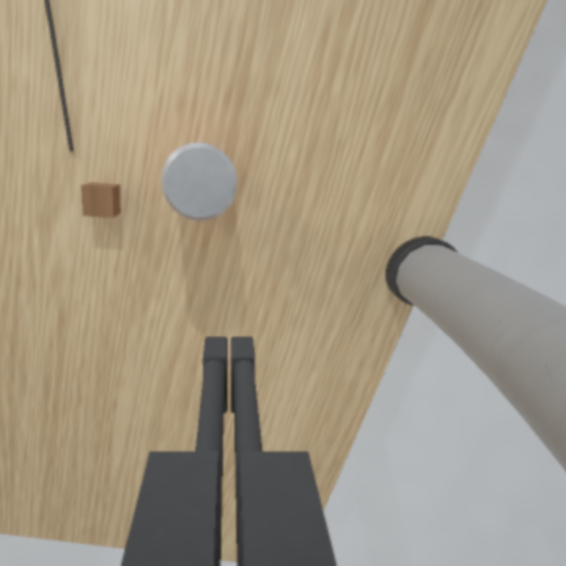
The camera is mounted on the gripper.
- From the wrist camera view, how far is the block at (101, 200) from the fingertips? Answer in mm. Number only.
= 312
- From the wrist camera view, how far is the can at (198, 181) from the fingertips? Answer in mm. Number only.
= 203
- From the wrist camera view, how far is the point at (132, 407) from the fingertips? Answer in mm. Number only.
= 437
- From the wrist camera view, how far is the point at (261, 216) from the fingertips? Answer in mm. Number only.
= 320
